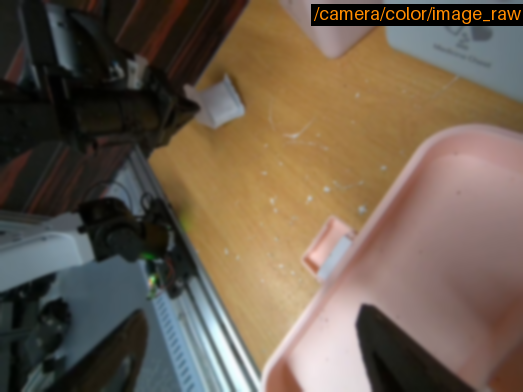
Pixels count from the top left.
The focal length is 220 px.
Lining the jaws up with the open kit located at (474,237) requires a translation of 5.3 in right and 0.3 in up.
